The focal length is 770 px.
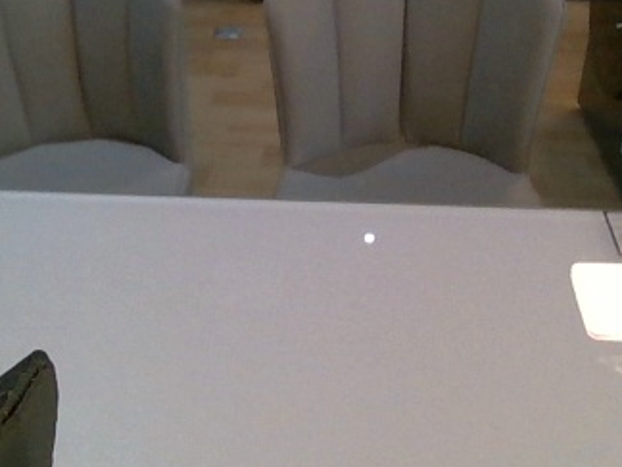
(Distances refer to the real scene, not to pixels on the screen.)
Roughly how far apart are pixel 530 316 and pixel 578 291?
58 millimetres

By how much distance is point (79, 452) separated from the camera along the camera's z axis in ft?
1.743

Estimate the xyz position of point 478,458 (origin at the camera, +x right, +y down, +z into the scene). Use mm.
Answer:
(115, 154, 528)

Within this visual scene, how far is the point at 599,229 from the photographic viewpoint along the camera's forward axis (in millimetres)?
749

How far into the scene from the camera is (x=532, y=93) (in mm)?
1123

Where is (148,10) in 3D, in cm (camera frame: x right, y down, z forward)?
(-24.6, -33.8, 114.8)

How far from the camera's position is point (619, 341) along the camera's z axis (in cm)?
62.1

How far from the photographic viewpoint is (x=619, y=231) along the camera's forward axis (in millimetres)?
745

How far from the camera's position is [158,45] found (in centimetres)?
116.7

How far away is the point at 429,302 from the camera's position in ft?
2.181

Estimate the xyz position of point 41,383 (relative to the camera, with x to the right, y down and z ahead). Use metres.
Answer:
(-0.033, 0.018, 0.095)

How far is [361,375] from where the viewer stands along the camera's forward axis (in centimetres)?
59.4

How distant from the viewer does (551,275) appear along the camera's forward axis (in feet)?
2.265
